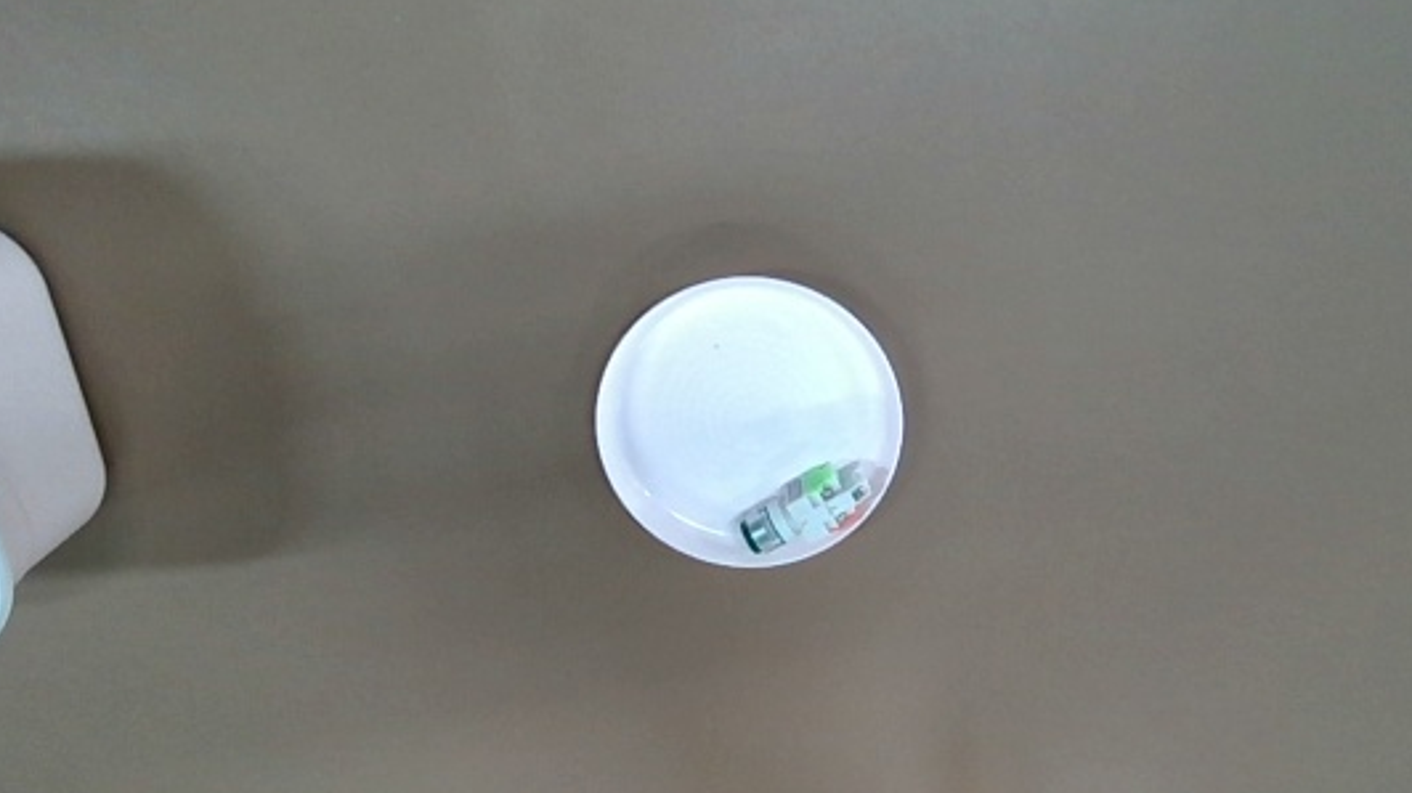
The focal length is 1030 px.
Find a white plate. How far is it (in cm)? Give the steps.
Location: (747, 383)
Endpoints: (595, 421), (901, 421)
Apparent span = 901 - 595 = 306 px
Real span ~ 18.4 cm
Depth = focal length * real span / apparent span = 1030 * 18.4 / 306 = 61.9 cm
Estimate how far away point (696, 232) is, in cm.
59.2
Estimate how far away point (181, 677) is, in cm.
70.2
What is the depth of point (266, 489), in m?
0.649
